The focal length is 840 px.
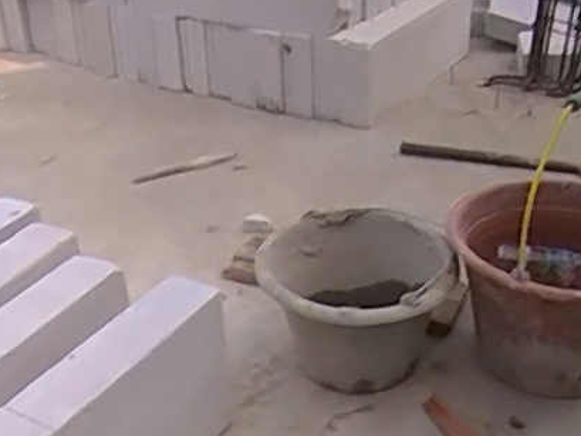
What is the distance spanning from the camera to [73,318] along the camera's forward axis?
92.3 cm

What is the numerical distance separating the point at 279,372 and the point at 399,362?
15.7 centimetres

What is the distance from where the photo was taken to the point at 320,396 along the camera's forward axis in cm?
107.3

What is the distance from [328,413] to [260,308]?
0.200 m

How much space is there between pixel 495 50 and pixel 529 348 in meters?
1.211

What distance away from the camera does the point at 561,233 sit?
1090mm

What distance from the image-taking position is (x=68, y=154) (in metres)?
1.779

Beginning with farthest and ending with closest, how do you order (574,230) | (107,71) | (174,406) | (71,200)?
(107,71) → (71,200) → (574,230) → (174,406)

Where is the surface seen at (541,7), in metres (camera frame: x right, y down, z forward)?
(0.615, -0.514, 2.044)

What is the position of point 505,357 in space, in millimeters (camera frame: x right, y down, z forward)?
(263, 171, 1042)

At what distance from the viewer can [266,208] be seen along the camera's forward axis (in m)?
1.416

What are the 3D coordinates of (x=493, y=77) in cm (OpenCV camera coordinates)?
(46.9, -32.5, 193.8)

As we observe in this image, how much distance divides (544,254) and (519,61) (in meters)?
0.966

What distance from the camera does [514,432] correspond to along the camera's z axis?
38.94 inches

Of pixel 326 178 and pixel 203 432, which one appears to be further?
pixel 326 178

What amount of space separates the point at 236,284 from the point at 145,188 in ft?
1.321

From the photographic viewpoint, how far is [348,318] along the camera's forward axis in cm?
97.7

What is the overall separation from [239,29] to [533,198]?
103.3cm

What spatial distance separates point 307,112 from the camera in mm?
1846

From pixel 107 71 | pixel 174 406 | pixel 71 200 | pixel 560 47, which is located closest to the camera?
pixel 174 406

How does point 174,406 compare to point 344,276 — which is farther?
point 344,276

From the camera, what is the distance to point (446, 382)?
42.17 inches

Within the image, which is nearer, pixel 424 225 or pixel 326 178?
pixel 424 225
